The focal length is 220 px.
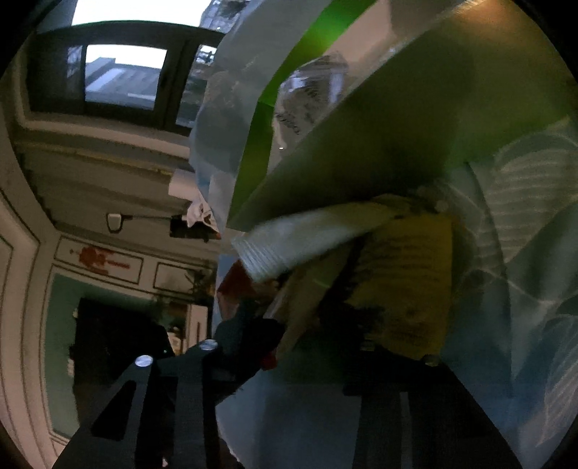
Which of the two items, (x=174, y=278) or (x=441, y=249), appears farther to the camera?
(x=174, y=278)

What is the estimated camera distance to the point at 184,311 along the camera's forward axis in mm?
2117

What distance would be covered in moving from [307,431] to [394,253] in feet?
0.471

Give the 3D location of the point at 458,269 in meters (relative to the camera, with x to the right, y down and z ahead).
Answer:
(0.074, 0.010, 0.075)

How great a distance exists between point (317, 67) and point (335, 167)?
83 millimetres

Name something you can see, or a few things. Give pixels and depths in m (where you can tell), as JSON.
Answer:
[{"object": "white ribbed packet", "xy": [289, 245]}, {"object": "yellow packet", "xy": [404, 284], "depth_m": 0.086}, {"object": "green box", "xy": [379, 137], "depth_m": 0.078}]

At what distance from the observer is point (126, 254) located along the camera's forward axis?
6.580ft

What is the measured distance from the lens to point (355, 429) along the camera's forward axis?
0.092 m

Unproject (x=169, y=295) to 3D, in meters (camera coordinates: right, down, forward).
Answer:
(-1.263, 0.531, 2.121)

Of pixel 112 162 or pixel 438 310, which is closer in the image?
pixel 438 310

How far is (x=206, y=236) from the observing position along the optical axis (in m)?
1.361

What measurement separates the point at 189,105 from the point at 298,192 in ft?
4.422

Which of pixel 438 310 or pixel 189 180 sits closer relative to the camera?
pixel 438 310

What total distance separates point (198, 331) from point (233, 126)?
199.3 cm

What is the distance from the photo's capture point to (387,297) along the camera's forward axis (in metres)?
0.091

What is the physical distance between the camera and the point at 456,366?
6.2 centimetres

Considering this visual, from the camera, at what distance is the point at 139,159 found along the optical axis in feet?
3.484

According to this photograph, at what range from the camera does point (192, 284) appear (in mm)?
2271
